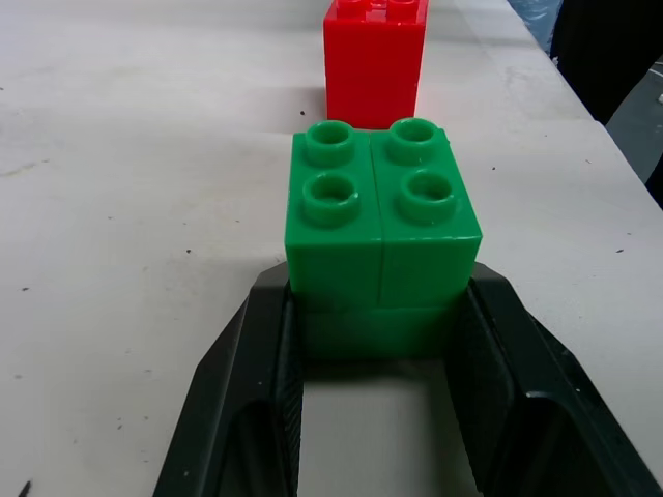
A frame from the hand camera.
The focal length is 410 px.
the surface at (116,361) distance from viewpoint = 9.2 cm
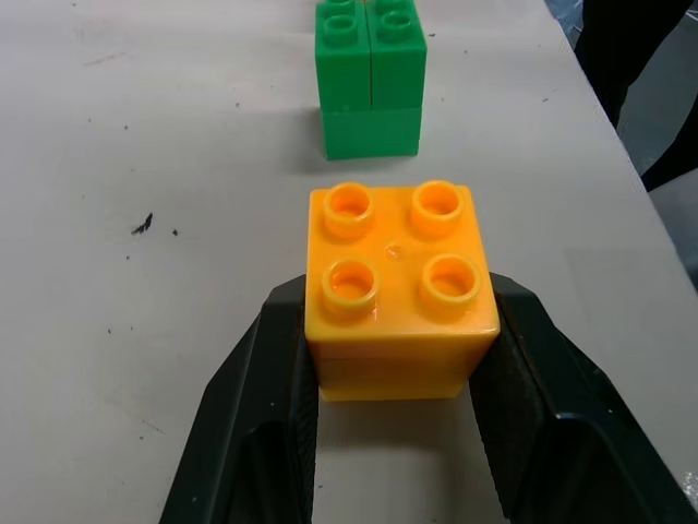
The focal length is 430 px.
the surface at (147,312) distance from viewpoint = 11.4 cm
